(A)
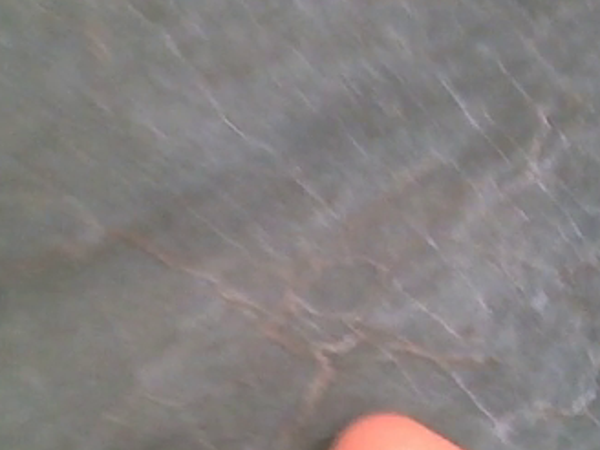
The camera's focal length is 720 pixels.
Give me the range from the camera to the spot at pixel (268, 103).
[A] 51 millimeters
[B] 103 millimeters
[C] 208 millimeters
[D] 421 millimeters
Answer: [C] 208 millimeters
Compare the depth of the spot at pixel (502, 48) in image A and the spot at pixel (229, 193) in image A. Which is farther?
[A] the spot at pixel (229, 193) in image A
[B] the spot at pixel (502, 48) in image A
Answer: [B] the spot at pixel (502, 48) in image A
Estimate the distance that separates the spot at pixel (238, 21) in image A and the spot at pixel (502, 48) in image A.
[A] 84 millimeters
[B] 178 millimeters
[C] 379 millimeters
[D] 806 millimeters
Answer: [A] 84 millimeters
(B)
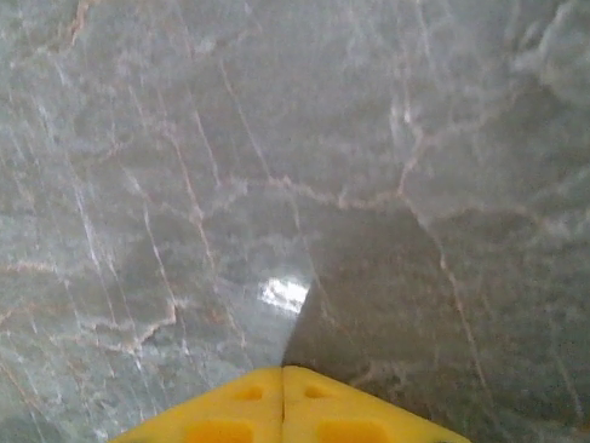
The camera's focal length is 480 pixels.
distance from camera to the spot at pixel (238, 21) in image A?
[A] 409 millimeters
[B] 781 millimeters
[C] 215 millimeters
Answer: [C] 215 millimeters
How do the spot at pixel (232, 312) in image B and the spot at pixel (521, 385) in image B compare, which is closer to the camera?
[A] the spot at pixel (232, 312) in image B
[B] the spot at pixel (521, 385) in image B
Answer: [B] the spot at pixel (521, 385) in image B
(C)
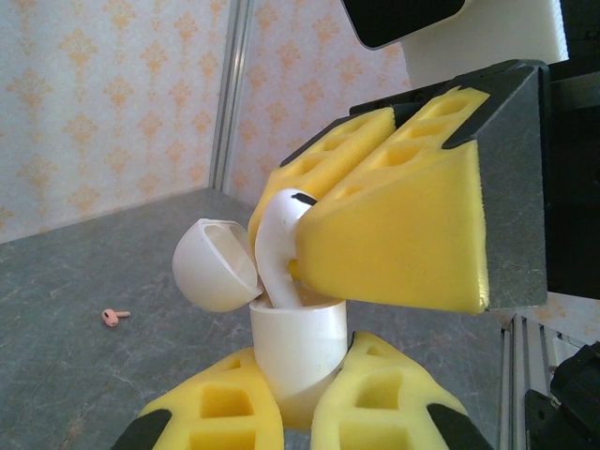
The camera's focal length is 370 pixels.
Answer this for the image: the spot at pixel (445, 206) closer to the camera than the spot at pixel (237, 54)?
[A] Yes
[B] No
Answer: [A] Yes
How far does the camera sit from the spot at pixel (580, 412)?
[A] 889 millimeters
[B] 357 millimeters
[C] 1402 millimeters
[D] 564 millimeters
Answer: [B] 357 millimeters
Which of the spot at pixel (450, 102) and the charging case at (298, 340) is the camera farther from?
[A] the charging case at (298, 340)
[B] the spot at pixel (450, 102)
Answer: [B] the spot at pixel (450, 102)
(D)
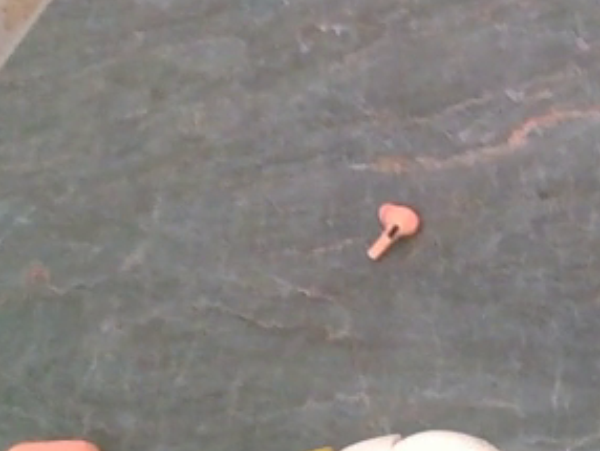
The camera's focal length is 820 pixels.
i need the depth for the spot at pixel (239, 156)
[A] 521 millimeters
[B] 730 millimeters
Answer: [A] 521 millimeters
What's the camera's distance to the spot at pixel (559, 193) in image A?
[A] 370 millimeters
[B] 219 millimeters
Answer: [B] 219 millimeters
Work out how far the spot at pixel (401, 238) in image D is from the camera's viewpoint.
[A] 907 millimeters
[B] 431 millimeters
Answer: [B] 431 millimeters
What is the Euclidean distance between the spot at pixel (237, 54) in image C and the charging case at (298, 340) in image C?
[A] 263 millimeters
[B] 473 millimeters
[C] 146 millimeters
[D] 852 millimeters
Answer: [D] 852 millimeters
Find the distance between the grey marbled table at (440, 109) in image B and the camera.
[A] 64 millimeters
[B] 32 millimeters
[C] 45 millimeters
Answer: [A] 64 millimeters
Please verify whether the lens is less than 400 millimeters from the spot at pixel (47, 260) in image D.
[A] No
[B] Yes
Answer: [A] No
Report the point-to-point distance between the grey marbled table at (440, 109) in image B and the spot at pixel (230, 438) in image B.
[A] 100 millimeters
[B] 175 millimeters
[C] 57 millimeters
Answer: [C] 57 millimeters
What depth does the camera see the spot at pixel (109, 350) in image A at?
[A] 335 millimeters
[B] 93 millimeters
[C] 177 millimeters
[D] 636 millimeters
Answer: [C] 177 millimeters
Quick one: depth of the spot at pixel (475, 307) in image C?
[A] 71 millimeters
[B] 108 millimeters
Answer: [A] 71 millimeters
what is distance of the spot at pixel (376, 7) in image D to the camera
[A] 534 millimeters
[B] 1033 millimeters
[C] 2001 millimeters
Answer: [A] 534 millimeters
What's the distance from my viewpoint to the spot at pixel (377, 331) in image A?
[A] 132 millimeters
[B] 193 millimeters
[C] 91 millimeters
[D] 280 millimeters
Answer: [B] 193 millimeters
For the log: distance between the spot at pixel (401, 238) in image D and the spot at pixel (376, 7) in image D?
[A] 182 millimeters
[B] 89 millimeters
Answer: [A] 182 millimeters
